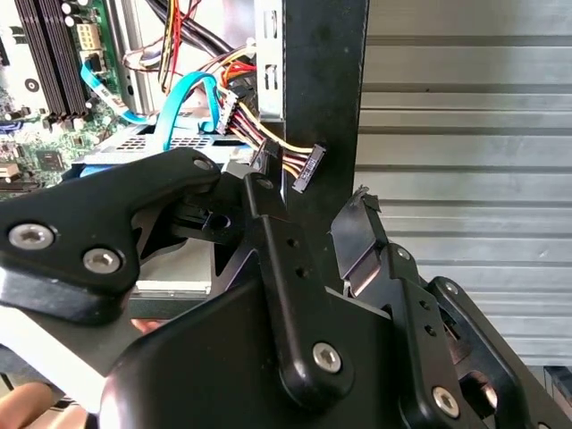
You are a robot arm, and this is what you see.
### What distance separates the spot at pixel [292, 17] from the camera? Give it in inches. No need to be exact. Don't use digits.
Six inches

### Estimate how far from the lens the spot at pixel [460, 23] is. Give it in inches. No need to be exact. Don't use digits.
Twelve inches

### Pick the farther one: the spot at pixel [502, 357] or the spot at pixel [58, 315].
The spot at pixel [502, 357]

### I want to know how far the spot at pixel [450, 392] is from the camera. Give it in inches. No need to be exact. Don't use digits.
Three inches

